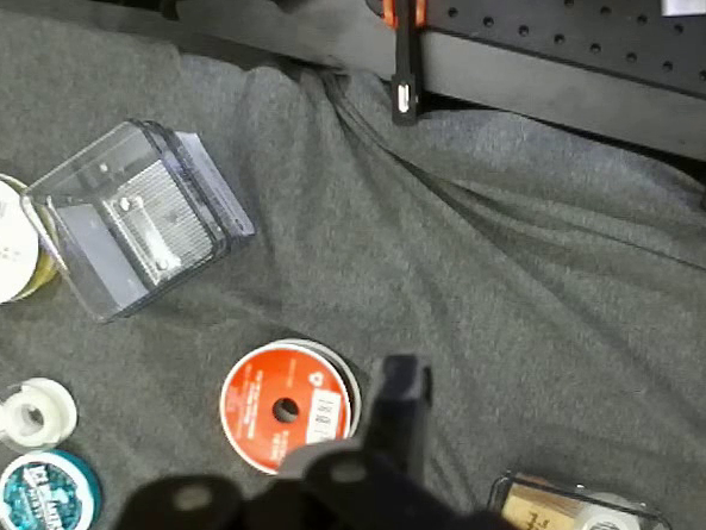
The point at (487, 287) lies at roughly 25.2 in from the camera.
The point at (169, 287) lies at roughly 26.8 in from the camera.
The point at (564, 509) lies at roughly 24.6 in from the camera.
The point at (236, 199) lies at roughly 26.8 in from the camera.
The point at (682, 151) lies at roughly 23.2 in from the camera.
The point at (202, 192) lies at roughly 26.2 in from the camera.
